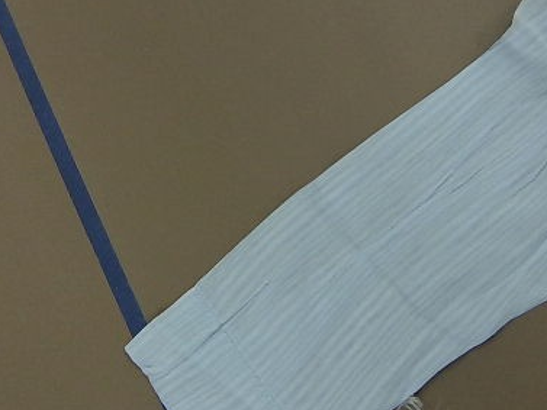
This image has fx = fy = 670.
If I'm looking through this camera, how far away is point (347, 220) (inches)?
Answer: Approximately 14.7 in
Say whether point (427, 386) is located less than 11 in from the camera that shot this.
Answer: No
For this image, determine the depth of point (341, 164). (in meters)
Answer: Approximately 0.380 m
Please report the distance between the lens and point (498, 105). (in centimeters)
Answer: Approximately 38.4 cm
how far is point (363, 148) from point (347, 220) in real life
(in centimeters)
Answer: Approximately 4.3 cm
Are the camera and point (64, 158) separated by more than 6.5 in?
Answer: Yes
